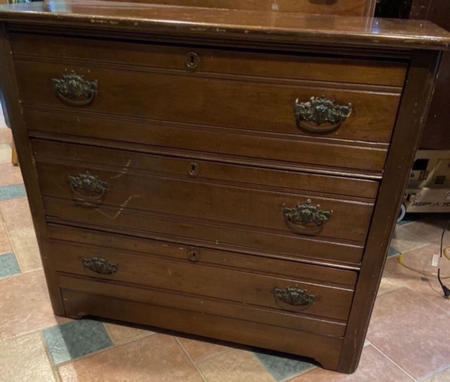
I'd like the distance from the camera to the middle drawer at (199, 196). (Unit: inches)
58.5 in.
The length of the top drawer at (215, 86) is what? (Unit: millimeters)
817 mm.
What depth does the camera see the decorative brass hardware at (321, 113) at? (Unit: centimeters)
133.5 cm.
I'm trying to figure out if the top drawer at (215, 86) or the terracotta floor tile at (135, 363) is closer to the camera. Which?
The top drawer.
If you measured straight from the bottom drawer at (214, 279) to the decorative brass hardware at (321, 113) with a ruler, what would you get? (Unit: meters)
0.512 m.
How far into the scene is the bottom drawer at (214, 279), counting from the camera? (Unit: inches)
62.6 in.
